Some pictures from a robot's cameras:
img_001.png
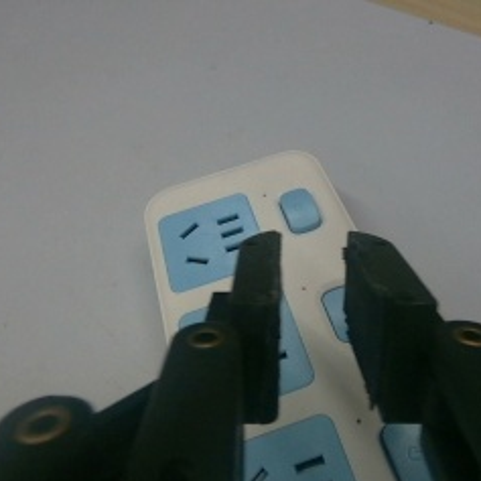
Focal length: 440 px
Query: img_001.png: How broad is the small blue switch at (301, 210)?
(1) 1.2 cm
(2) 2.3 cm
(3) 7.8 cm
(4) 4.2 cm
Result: (1)
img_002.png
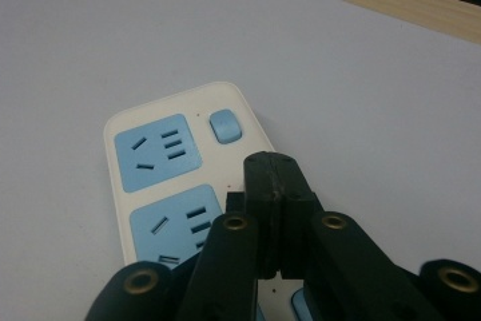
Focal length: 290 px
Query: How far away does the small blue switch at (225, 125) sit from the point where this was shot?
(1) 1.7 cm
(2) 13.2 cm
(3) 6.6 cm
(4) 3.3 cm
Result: (2)
